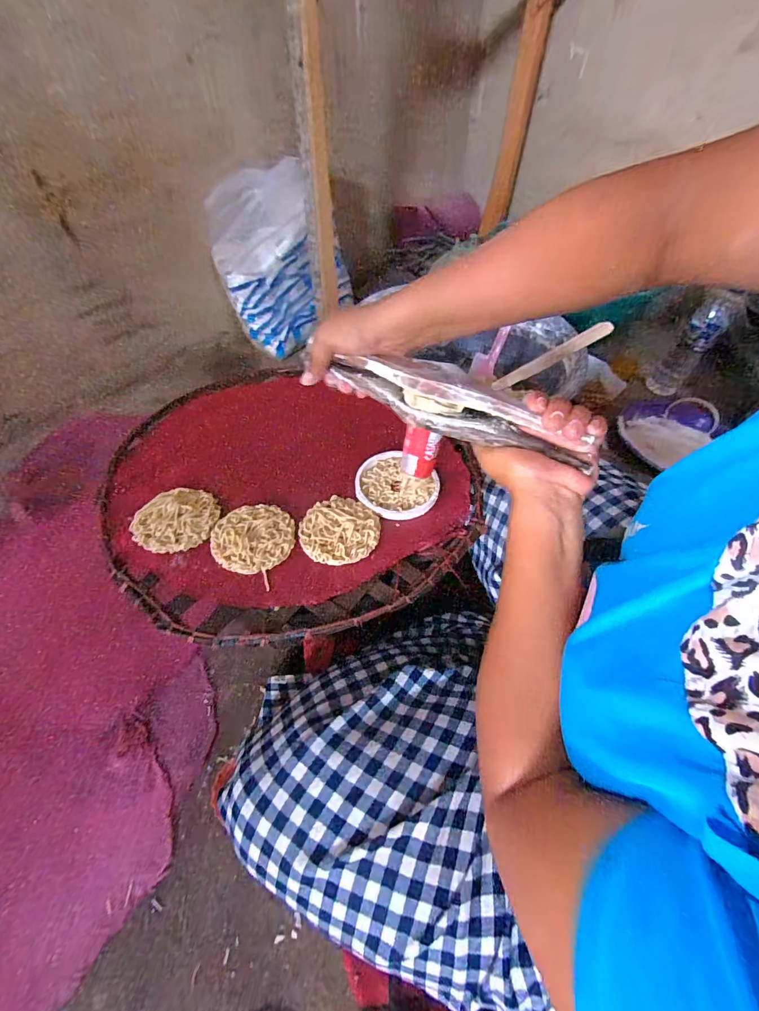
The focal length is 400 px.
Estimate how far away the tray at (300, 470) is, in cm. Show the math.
Endpoints: (100, 506), (481, 506)
Actual size ≈ 40.6 cm
Size in pixels = 481 - 100 = 381 px
Distance = focal length × actual size / size in pixels = 400 × 40.6 / 381 = 42.6 cm
